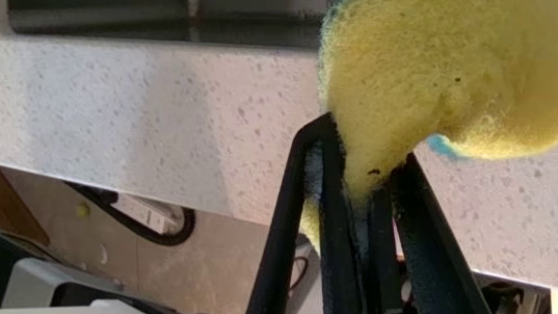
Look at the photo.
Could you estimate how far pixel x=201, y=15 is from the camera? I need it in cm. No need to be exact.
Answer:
About 68 cm.
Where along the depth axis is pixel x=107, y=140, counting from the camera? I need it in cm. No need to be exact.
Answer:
About 47 cm.
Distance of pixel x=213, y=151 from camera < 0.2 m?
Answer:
Nope.
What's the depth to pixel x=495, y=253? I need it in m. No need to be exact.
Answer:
About 0.34 m.
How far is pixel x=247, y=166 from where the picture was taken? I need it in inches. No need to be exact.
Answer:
About 16 in.
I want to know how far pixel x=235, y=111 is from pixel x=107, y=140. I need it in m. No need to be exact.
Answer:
About 0.11 m.
